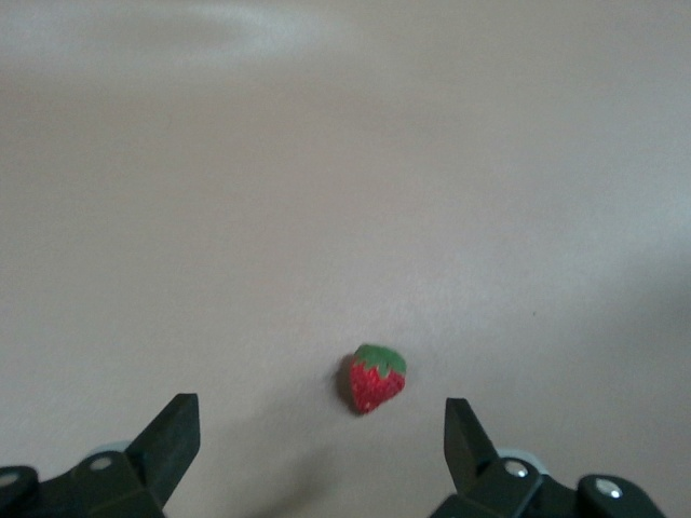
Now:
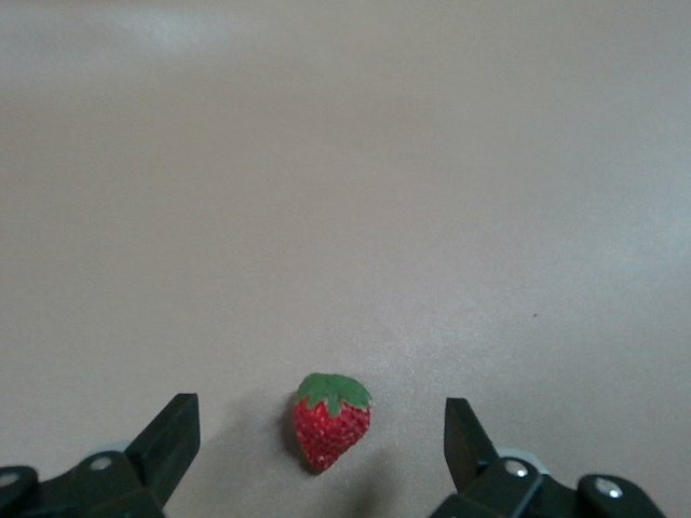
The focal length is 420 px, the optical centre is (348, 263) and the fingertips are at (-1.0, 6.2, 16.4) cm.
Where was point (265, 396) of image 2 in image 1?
[325, 356]
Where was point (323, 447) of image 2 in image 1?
[371, 398]
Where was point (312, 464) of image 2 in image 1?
[359, 408]
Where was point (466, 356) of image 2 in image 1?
[477, 341]
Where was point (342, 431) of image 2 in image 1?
[386, 388]
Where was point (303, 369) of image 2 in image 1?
[356, 339]
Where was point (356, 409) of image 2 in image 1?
[398, 374]
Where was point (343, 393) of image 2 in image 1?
[390, 362]
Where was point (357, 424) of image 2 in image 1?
[397, 385]
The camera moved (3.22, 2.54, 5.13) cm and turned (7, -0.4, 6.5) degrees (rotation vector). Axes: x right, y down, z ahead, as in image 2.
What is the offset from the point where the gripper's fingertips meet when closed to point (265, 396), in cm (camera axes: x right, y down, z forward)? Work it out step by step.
Match in image 1: (325, 356)
Lens distortion: small
With the camera's turn undone = (325, 356) rotated by (-7, 0.4, -6.5) degrees = (341, 413)
Disparity in x = 341 − 265 = 76 px
Pixels from centre = 341 − 348 = -7 px
Depth = (focal length × move right − pixels from centre × move ahead) / disparity = (420 × 3.22 − (-7) × 5.13) / 76 = (1352.4 − (-35.91)) / 76 = 1388.31 / 76 = 18.3 cm
Right of the camera = (x − centre x) × depth / focal length = (265 − 348) × 18.3 / 420 = -3.6 cm
Down from the camera = (y − centre y) × depth / focal length = (396 − 263) × 18.3 / 420 = 5.8 cm
From the fingertips = (right, down, depth) − fingertips = (-3.6, 5.8, 18.3) − (-1.0, 6.2, 16.4) = (-2.6, -0.4, 1.9) cm
Between the fingers? no
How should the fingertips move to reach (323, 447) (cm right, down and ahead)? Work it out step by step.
Match in image 1: (371, 398)
Lens distortion: small
With the camera's turn undone = (371, 398) rotated by (-7, 0.4, -6.5) degrees = (394, 453)
Disparity in x = 394 − 323 = 71 px
Pixels from centre = 394 − 348 = 46 px
Depth = (focal length × move right − pixels from centre × move ahead) / disparity = (420 × 3.22 − 46 × 5.13) / 71 = (1352.4 − 235.98) / 71 = 1116.42 / 71 = 15.7 cm
Right of the camera = (x − centre x) × depth / focal length = (323 − 348) × 15.7 / 420 = -0.9 cm
Down from the camera = (y − centre y) × depth / focal length = (447 − 263) × 15.7 / 420 = 6.9 cm
From the fingertips = (right, down, depth) − fingertips = (-0.9, 6.9, 15.7) − (-1.0, 6.2, 16.4) = (0.1, 0.7, -0.7) cm
Between the fingers? yes
